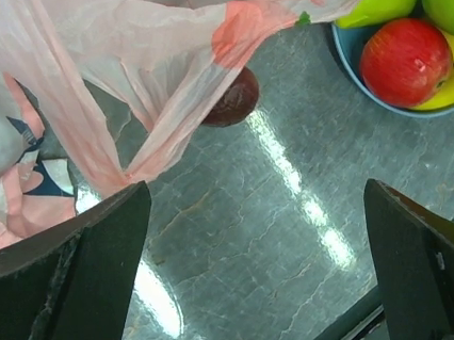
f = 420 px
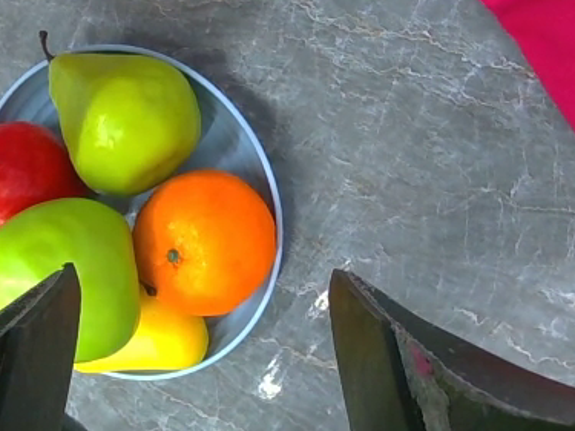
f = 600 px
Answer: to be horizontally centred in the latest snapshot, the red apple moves right.
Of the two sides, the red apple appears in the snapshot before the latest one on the right.
